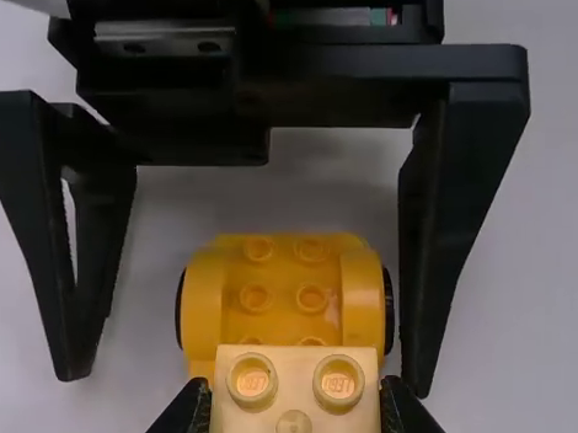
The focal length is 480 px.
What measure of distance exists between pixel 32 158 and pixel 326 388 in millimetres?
90

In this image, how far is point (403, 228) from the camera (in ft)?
0.484

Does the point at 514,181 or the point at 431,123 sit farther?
the point at 514,181

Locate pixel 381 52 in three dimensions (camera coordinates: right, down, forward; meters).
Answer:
(0.022, -0.038, 0.113)

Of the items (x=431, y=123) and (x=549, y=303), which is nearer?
(x=431, y=123)

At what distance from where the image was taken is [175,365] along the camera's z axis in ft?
0.498

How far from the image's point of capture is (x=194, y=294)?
13.1 cm

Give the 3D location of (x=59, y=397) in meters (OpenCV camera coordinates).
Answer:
(-0.072, 0.057, 0.147)

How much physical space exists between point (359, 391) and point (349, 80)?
0.070 m

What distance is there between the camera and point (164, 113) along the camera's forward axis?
0.473 ft

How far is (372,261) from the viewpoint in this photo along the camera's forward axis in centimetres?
13.6

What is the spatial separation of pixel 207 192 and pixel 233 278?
2.41 inches

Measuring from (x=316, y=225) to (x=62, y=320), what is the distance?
0.304 ft

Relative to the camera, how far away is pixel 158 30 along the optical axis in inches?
4.08

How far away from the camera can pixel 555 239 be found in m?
0.175

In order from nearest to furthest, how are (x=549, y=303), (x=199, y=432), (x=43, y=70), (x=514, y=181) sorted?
(x=199, y=432)
(x=549, y=303)
(x=514, y=181)
(x=43, y=70)

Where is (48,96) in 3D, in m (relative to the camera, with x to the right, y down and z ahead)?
(-0.114, -0.057, 0.226)

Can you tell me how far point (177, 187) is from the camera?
193 millimetres

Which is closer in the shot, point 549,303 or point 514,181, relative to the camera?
point 549,303

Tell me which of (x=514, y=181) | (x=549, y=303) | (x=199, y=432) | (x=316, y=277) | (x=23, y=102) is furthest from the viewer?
(x=514, y=181)

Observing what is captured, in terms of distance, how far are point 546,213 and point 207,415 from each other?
5.95 inches

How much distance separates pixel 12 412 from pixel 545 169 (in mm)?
210

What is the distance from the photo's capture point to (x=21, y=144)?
0.118 metres
